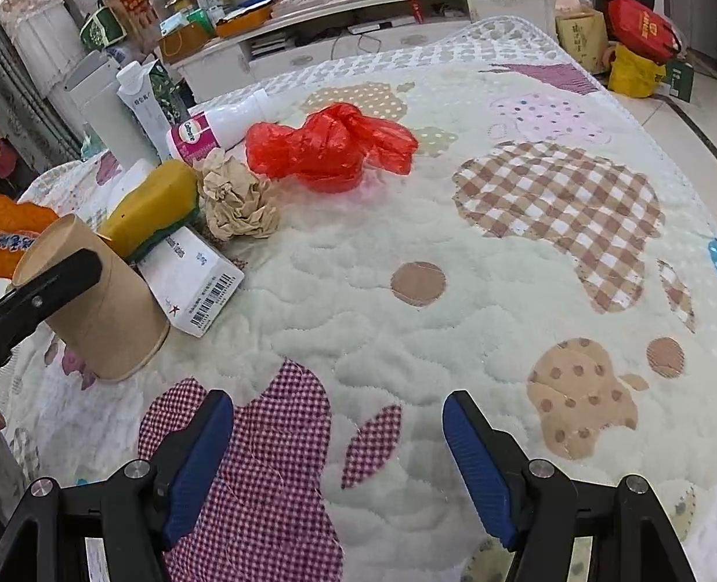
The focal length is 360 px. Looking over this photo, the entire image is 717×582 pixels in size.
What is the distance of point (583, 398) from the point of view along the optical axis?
0.375ft

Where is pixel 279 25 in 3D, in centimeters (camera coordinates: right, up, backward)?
(-33.6, 123.8, -129.1)

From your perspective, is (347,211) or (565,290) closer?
(565,290)

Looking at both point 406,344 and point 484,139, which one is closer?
point 406,344

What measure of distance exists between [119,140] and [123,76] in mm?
89

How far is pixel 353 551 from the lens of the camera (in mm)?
102

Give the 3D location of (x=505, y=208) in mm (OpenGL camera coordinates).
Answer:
(81, 45, -181)

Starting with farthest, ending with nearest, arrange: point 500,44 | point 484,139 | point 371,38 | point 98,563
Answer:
point 371,38 > point 500,44 > point 484,139 > point 98,563

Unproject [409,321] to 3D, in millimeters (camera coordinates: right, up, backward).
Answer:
(22, -13, -155)

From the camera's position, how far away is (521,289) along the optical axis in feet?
0.494

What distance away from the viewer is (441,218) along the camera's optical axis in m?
0.187

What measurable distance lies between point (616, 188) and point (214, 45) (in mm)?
1849

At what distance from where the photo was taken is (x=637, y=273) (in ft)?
0.451

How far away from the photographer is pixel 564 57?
300 millimetres

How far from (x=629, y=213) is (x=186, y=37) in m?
1.960

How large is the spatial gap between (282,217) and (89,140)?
8.201 feet

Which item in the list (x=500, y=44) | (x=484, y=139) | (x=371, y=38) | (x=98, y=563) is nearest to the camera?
(x=98, y=563)

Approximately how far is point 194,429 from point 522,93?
0.339 m

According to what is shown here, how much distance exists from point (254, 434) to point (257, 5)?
185.3 cm

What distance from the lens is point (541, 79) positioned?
0.275 m

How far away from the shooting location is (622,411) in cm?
10.6

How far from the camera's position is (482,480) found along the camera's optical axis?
0.079m
